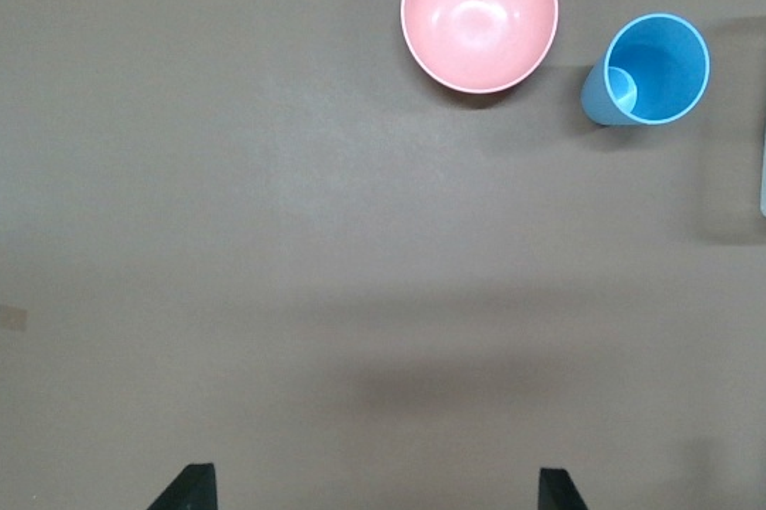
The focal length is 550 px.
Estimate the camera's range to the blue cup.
That's 49.8 cm.
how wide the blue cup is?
Close to 8.8 cm.
